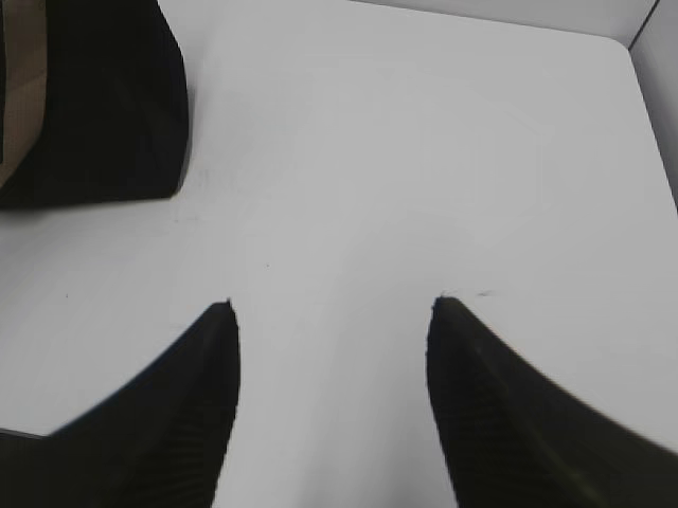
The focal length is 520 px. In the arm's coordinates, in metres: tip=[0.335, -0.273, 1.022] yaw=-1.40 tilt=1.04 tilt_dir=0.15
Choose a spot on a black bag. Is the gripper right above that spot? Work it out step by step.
Black bag: at (111, 143)
Going straight down, the gripper lands at: (320, 503)
Offset right in the image: about -0.162 m
Offset up in the image: about 0.244 m
Image right, in the arm's axes = (cos(yaw), sin(yaw)) = (cos(-1.40), sin(-1.40)) = (0.170, -0.985)
Image up, in the arm's axes = (-sin(yaw), cos(yaw)) = (0.985, 0.170)
Move = offset right * image right + offset up * image up = -0.162 * (0.170, -0.985) + 0.244 * (0.985, 0.170) = (0.213, 0.201) m
Target = tip + move = (0.335, -0.273) + (0.213, 0.201) = (0.548, -0.072) m
Distance to move = sqrt(0.213^2 + 0.201^2) = 0.293 m
Lined up (within 0.02 m)? 0.293 >= 0.02, so no
